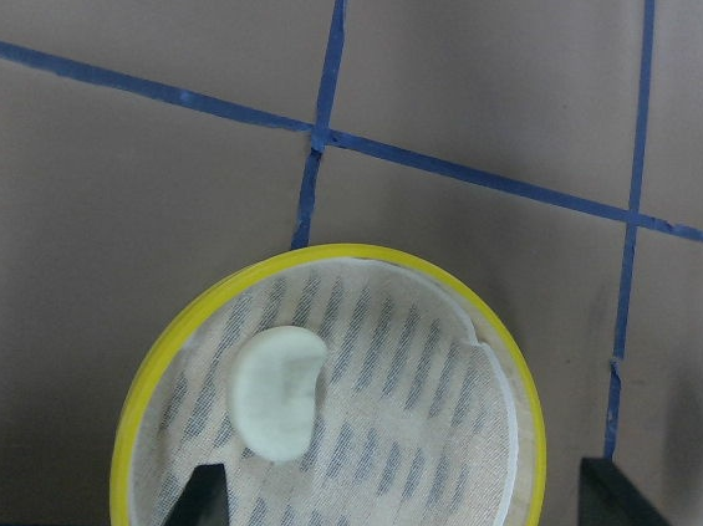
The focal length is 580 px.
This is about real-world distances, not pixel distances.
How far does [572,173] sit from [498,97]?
3.04 inches

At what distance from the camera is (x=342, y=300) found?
314 mm

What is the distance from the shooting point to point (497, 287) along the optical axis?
1.255 feet

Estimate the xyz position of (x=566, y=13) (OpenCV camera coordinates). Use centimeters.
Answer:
(15.6, -18.1, 41.8)

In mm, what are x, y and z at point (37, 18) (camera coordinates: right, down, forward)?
(-164, -128, 304)

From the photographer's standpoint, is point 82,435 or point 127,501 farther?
point 82,435

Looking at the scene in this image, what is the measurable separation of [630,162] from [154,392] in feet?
1.194

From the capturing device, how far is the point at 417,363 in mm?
332

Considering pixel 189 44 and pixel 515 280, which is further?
pixel 515 280

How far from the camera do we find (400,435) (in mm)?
332

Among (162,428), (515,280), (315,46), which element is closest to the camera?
(162,428)

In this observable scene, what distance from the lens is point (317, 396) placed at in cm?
31.9

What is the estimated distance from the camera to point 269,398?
0.990 ft

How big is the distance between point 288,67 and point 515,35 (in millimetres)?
167

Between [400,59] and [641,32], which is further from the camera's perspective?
[641,32]

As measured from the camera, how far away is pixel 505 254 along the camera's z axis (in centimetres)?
38.7

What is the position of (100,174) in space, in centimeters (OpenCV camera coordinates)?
(-13.4, -4.7, 30.9)

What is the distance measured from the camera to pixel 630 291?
41.9 cm

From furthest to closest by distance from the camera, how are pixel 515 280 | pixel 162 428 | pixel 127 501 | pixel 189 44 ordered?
1. pixel 515 280
2. pixel 189 44
3. pixel 162 428
4. pixel 127 501

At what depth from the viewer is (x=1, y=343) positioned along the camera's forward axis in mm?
288

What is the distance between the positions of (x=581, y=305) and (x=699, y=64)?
8.96 inches

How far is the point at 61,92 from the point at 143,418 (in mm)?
176

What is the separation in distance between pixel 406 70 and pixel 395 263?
14.2cm
